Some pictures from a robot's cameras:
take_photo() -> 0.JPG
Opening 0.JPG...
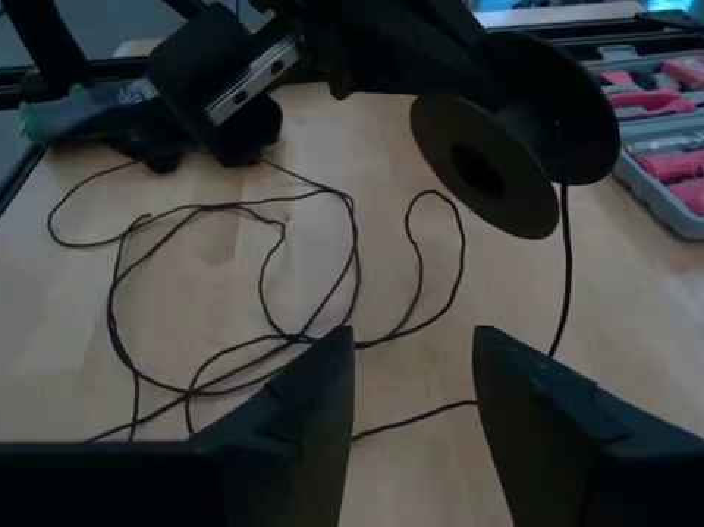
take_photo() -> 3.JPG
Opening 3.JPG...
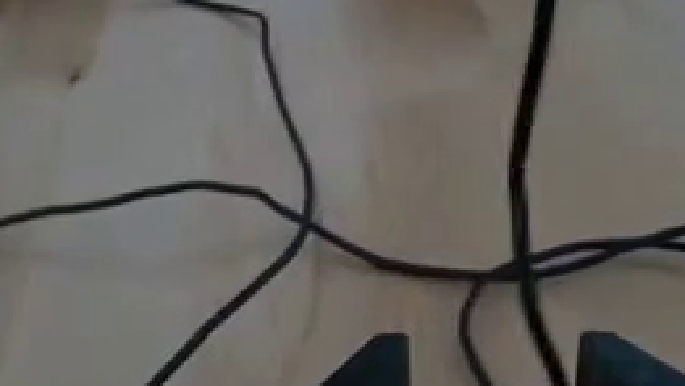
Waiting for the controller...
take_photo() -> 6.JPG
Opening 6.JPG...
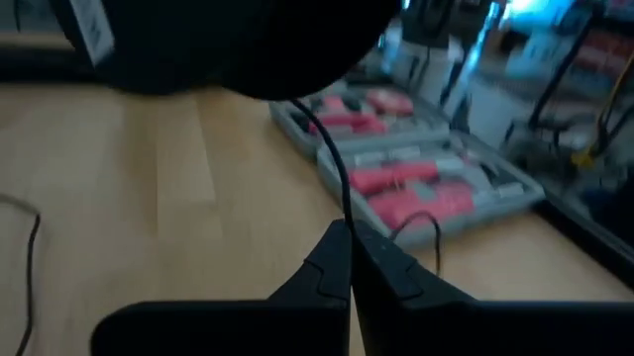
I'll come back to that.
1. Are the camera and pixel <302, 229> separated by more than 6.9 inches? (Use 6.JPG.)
Yep.
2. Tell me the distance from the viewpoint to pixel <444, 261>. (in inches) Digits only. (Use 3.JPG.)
7.8
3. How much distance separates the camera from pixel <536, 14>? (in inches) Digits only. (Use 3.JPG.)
10.6
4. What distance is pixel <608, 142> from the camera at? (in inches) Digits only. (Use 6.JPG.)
77.7
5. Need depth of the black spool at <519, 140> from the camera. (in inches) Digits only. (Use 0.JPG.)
6.1
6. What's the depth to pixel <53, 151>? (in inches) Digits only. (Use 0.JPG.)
18.8
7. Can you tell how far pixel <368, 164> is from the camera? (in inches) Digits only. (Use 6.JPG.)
11.8
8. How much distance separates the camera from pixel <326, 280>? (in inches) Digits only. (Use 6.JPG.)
2.6
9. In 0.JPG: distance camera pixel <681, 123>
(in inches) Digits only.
15.7
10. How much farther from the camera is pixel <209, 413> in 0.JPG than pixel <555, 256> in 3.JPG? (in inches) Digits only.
2.8
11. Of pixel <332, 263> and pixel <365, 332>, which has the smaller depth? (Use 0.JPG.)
pixel <365, 332>
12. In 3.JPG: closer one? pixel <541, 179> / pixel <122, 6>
pixel <541, 179>
